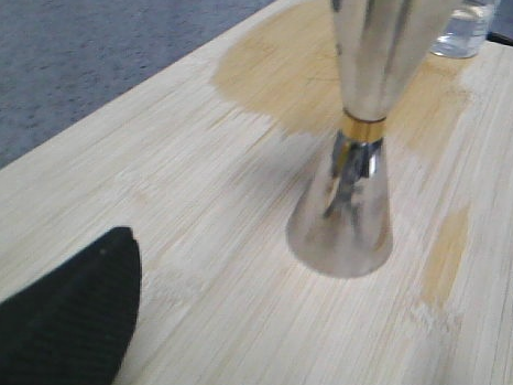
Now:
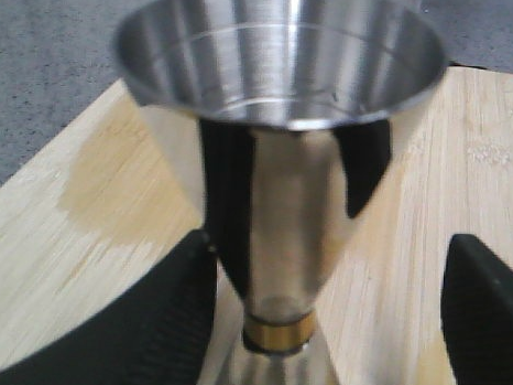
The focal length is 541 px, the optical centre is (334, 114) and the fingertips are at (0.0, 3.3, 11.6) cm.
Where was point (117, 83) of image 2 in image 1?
[254, 15]
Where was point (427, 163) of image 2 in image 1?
[483, 109]
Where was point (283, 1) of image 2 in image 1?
out of view
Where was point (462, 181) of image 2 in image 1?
[509, 125]
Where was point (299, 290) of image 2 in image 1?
[380, 88]
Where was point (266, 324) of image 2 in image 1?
[353, 119]
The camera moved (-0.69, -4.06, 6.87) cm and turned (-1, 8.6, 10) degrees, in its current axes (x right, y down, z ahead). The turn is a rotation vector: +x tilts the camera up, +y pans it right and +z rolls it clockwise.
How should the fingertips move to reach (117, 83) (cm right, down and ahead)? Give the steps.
In image 1: (254, 15)
Lens distortion: small
Without the rotation = (254, 15) rotated by (1, -8.6, -10) degrees = (151, 25)
Disparity in y = 25 − 83 = -58 px
Pixels from centre = 25 − 114 = -89 px
Depth = (focal length × move down − pixels from centre × move ahead) ÷ disparity = (541 × (-4.06) − (-89) × 6.87) ÷ (-58) = (-2196.46 − (-611.43)) ÷ (-58) = -1585.03 ÷ (-58) = 27.3 cm
Right of the camera = (x − centre x) × depth ÷ focal length = (117 − 334) × 27.3 ÷ 541 = -11.0 cm
Down from the camera = (y − centre y) × depth ÷ focal length = (83 − 114) × 27.3 ÷ 541 = -1.6 cm
From the fingertips = (right, down, depth) − fingertips = (-11.0, -1.6, 27.3) − (0.0, 3.3, 11.6) = (-11.0, -4.9, 15.7) cm
If I closed now, would that point be between the fingertips? no
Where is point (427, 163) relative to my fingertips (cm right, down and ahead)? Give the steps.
In image 1: (483, 109)
Lens distortion: small
Without the rotation = (483, 109) rotated by (1, -8.6, -10) degrees = (395, 82)
Disparity in y = 82 − 163 = -81 px
Pixels from centre = 82 − 114 = -32 px
Depth = (focal length × move down − pixels from centre × move ahead) ÷ disparity = (541 × (-4.06) − (-32) × 6.87) ÷ (-81) = (-2196.46 − (-219.84)) ÷ (-81) = -1976.62 ÷ (-81) = 24.4 cm
Right of the camera = (x − centre x) × depth ÷ focal length = (427 − 334) × 24.4 ÷ 541 = 4.2 cm
Down from the camera = (y − centre y) × depth ÷ focal length = (163 − 114) × 24.4 ÷ 541 = 2.2 cm
From the fingertips = (right, down, depth) − fingertips = (4.2, 2.2, 24.4) − (0.0, 3.3, 11.6) = (4.2, -1.1, 12.8) cm
If I closed now, would that point be between the fingertips? no
